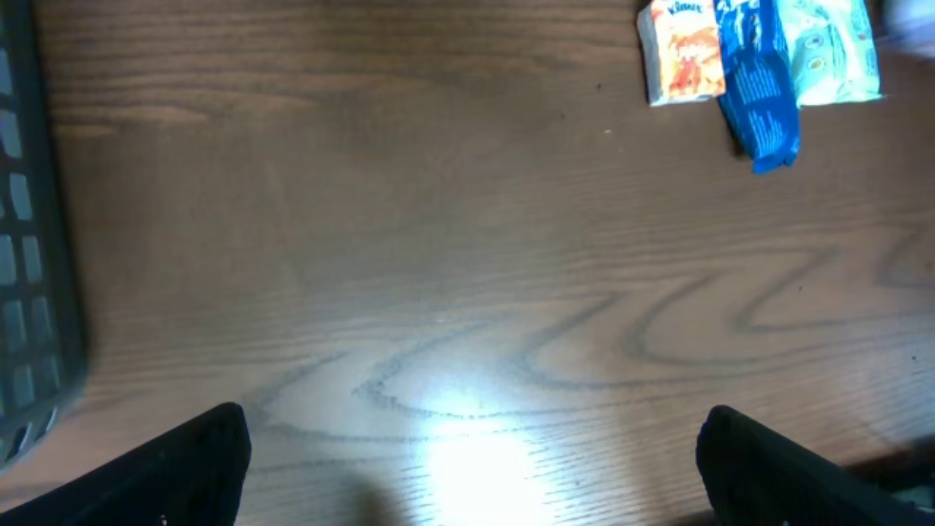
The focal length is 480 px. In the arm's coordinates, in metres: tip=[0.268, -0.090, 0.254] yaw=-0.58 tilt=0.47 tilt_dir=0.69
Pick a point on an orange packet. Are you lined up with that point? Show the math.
Orange packet: pixel (677, 24)
Going straight down, the gripper lands at: (415, 303)
Offset right in the image ≈ 0.190 m
Offset up in the image ≈ 0.212 m
Image right, in the arm's axes = (cos(yaw), sin(yaw)) = (cos(-0.58), sin(-0.58)) = (0.836, -0.548)
Image up, in the arm's axes = (-sin(yaw), cos(yaw)) = (0.548, 0.836)
Move = offset right * image right + offset up * image up = 0.190 * (0.836, -0.548) + 0.212 * (0.548, 0.836) = (0.275, 0.073) m
New position = tip + move = (0.268, -0.090) + (0.275, 0.073) = (0.543, -0.017) m
Distance to move = sqrt(0.275^2 + 0.073^2) = 0.285 m
Lined up (within 0.02 m)? 0.285 >= 0.02, so no
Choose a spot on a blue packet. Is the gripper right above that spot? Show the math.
Blue packet: pixel (757, 101)
Going straight down, the gripper lands at: (415, 303)
Offset right in the image ≈ 0.262 m
Offset up in the image ≈ 0.160 m
Image right, in the arm's axes = (cos(yaw), sin(yaw)) = (cos(-0.58), sin(-0.58)) = (0.836, -0.548)
Image up, in the arm's axes = (-sin(yaw), cos(yaw)) = (0.548, 0.836)
Move = offset right * image right + offset up * image up = 0.262 * (0.836, -0.548) + 0.160 * (0.548, 0.836) = (0.307, -0.010) m
New position = tip + move = (0.268, -0.090) + (0.307, -0.010) = (0.575, -0.100) m
Distance to move = sqrt(0.307^2 + (-0.010)^2) = 0.307 m
Lined up (within 0.02 m)? 0.307 >= 0.02, so no
